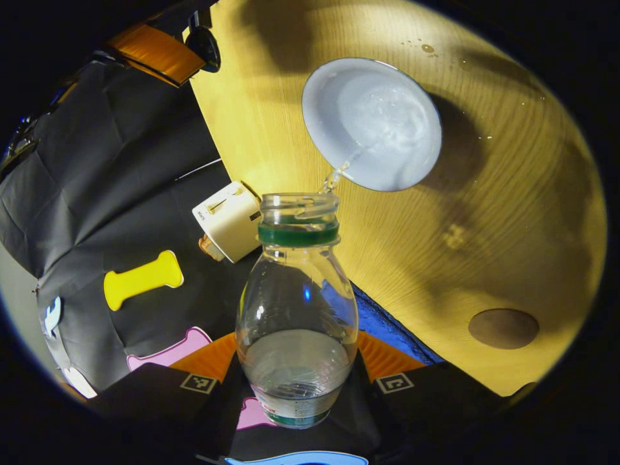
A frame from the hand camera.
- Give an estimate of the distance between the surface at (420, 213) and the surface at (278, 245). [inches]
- 5.5 inches.
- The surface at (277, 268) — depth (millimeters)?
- 87 millimeters.
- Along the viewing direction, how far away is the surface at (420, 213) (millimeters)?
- 166 millimeters.
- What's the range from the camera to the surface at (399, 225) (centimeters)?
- 20.0 centimeters.
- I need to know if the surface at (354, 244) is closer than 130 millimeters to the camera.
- Nope.
